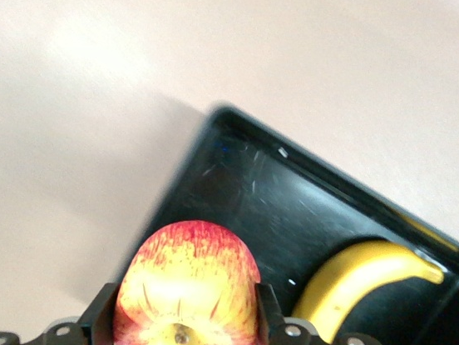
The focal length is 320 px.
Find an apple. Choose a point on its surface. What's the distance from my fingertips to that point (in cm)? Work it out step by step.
Where the fingertips would meet: at (187, 309), depth ≈ 16.4 cm
Apple: at (186, 299), depth ≈ 12.6 cm
Forward = object depth − fingertip depth = 12.6 − 16.4 = -3.8 cm
Right of the fingertips ≈ 0.2 cm
Down from the fingertips ≈ -1.8 cm
Total distance = √(forward² + right² + down²) = √((-3.8)² + 0.2² + (-1.8)²) = 4.2 cm
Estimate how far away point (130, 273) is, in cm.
13.9
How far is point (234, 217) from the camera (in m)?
0.341
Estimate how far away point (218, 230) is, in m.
0.163
